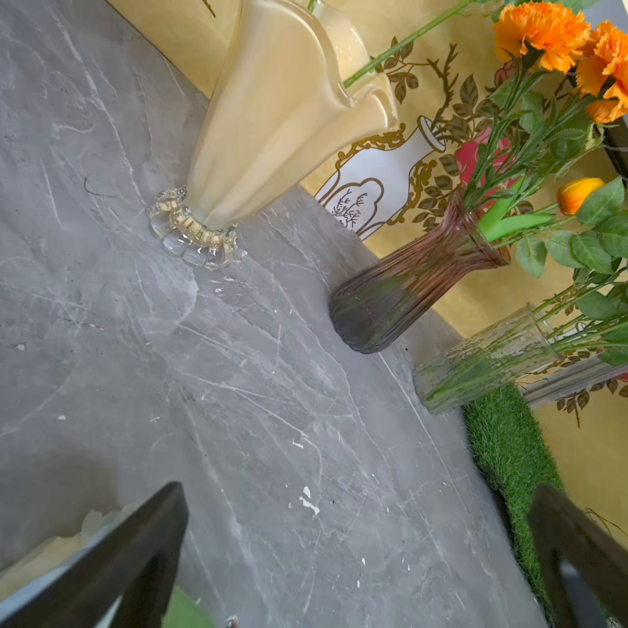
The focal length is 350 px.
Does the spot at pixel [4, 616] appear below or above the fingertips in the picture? below
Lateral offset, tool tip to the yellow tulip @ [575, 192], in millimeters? 236 millimeters to the right
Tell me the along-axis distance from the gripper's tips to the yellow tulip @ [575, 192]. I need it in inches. 12.6 inches
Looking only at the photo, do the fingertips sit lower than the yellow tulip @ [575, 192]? yes
